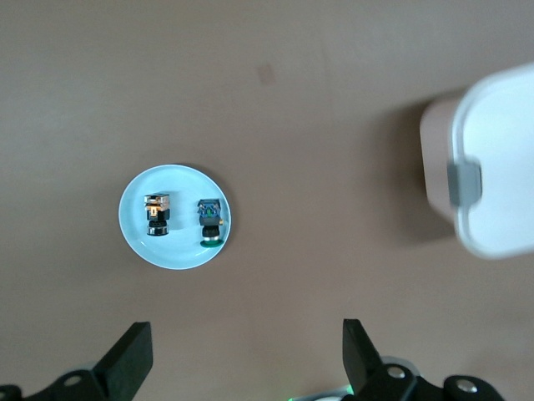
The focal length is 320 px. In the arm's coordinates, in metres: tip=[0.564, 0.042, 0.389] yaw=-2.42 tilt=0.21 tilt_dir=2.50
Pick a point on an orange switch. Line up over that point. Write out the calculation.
Orange switch: at (158, 213)
Spot straight below the gripper: (252, 172)
Gap right in the picture ≈ -0.152 m
Gap up in the picture ≈ -0.054 m
Picture right, in the arm's axes = (cos(yaw), sin(yaw)) = (cos(-2.42), sin(-2.42)) = (-0.751, -0.661)
Picture up, in the arm's axes = (-sin(yaw), cos(yaw)) = (0.661, -0.751)
Move = gap right · picture right + gap up · picture up = -0.152 · (-0.751, -0.661) + (-0.054) · (0.661, -0.751) = (0.078, 0.141) m
New position = tip + move = (0.564, 0.042) + (0.078, 0.141) = (0.642, 0.183) m
Length of the move = √(0.078² + 0.141²) = 0.161 m
Lined up already (within 0.02 m)? 0.161 ≥ 0.02, so no
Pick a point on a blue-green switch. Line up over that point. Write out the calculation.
Blue-green switch: at (212, 223)
Spot straight below the gripper: (252, 172)
Gap right in the picture ≈ -0.068 m
Gap up in the picture ≈ -0.076 m
Picture right, in the arm's axes = (cos(yaw), sin(yaw)) = (cos(-2.42), sin(-2.42)) = (-0.751, -0.661)
Picture up, in the arm's axes = (-sin(yaw), cos(yaw)) = (0.661, -0.751)
Move = gap right · picture right + gap up · picture up = -0.068 · (-0.751, -0.661) + (-0.076) · (0.661, -0.751) = (0.001, 0.102) m
New position = tip + move = (0.564, 0.042) + (0.001, 0.102) = (0.565, 0.144) m
Length of the move = √(0.001² + 0.102²) = 0.102 m
Lined up already (within 0.02 m)? 0.102 ≥ 0.02, so no
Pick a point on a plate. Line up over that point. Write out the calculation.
Plate: at (179, 249)
Spot straight below the gripper: (252, 172)
Gap right in the picture ≈ -0.133 m
Gap up in the picture ≈ -0.133 m
Picture right, in the arm's axes = (cos(yaw), sin(yaw)) = (cos(-2.42), sin(-2.42)) = (-0.751, -0.661)
Picture up, in the arm's axes = (-sin(yaw), cos(yaw)) = (0.661, -0.751)
Move = gap right · picture right + gap up · picture up = -0.133 · (-0.751, -0.661) + (-0.133) · (0.661, -0.751) = (0.012, 0.188) m
New position = tip + move = (0.564, 0.042) + (0.012, 0.188) = (0.576, 0.230) m
Length of the move = √(0.012² + 0.188²) = 0.188 m
Lined up already (within 0.02 m)? 0.188 ≥ 0.02, so no
